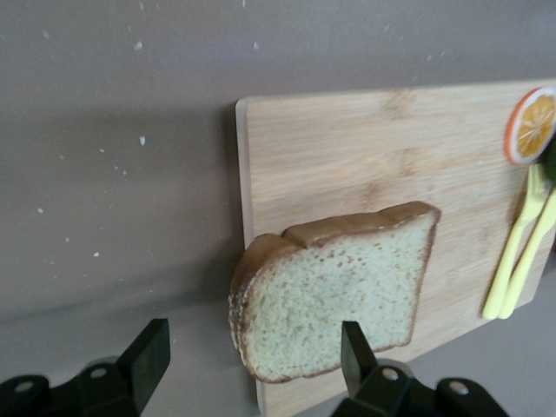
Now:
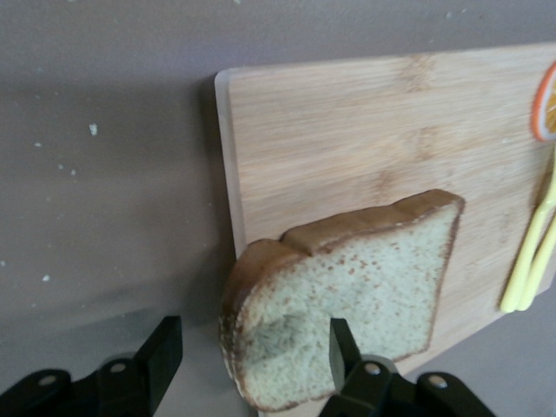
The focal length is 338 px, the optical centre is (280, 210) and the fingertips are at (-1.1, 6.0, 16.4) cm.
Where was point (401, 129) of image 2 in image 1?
[386, 149]
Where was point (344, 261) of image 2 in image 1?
[333, 255]
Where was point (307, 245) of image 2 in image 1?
[303, 239]
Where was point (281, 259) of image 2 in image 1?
[282, 249]
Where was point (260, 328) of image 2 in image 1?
[262, 306]
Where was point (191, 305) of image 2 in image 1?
[205, 286]
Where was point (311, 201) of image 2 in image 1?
[309, 205]
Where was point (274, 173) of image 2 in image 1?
[279, 180]
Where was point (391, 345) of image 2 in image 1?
[375, 335]
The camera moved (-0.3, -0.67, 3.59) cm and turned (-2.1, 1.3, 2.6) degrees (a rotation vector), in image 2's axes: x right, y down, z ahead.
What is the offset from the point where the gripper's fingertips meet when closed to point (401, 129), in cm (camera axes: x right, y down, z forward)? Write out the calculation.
Same point in image 1: (386, 149)
Lens distortion: small
Without the rotation = (386, 149) rotated by (2.1, -1.3, -2.6) degrees = (375, 132)
Shift in x = 375 - 401 = -26 px
Pixels from centre = 375 - 280 = 95 px
Depth = (focal length * move right - pixels from centre * move ahead) / shift = (338 * (-0.3) - 95 * 3.59) / (-26) = (-101.4 - 341.05) / (-26) = -442.45 / (-26) = 17.0 cm
Right of the camera = (x - centre x) * depth / focal length = (401 - 280) * 17.0 / 338 = 6.1 cm
Down from the camera = (y - centre y) * depth / focal length = (129 - 210) * 17.0 / 338 = -4.1 cm
From the fingertips = (right, down, depth) - fingertips = (6.1, -4.1, 17.0) - (-1.1, 6.0, 16.4) = (7.2, -10.1, 0.6) cm
Would the fingertips close on that exact spot? no
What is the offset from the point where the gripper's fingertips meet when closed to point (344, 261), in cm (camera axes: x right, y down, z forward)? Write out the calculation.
Same point in image 1: (333, 255)
Lens distortion: small
Without the rotation = (333, 255) rotated by (2.1, -1.3, -2.6) degrees = (327, 240)
Shift in y = 240 - 261 = -21 px
Pixels from centre = 240 - 210 = 30 px
Depth = (focal length * move down - pixels from centre * move ahead) / shift = (338 * (-0.67) - 30 * 3.59) / (-21) = (-226.46 - 107.7) / (-21) = -334.16 / (-21) = 15.9 cm
Right of the camera = (x - centre x) * depth / focal length = (344 - 280) * 15.9 / 338 = 3.0 cm
Down from the camera = (y - centre y) * depth / focal length = (261 - 210) * 15.9 / 338 = 2.4 cm
From the fingertips = (right, down, depth) - fingertips = (3.0, 2.4, 15.9) - (-1.1, 6.0, 16.4) = (4.1, -3.6, -0.5) cm
Would the fingertips close on that exact spot? no
